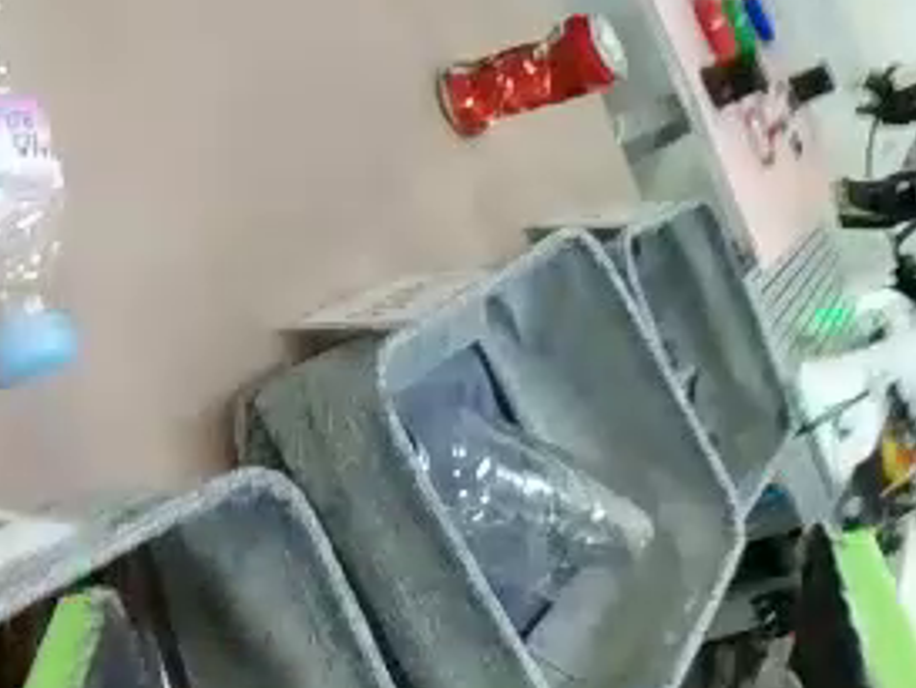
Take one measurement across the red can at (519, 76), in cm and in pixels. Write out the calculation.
Actual span ≈ 12.8 cm
Endpoints: (445, 104), (618, 41)
Span in the image = √((618 − 445)² + (104 − 41)²) = 184 px
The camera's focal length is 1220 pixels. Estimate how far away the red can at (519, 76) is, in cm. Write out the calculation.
Distance = focal length × actual span ÷ span in the image = 1220 × 12.8 ÷ 184 = 84.9 cm
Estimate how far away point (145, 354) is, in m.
0.506
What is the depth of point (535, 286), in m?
0.741
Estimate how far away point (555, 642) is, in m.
0.666
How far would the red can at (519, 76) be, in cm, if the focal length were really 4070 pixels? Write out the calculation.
Distance = focal length × actual span ÷ span in the image = 4070 × 12.8 ÷ 184 = 283.1 cm
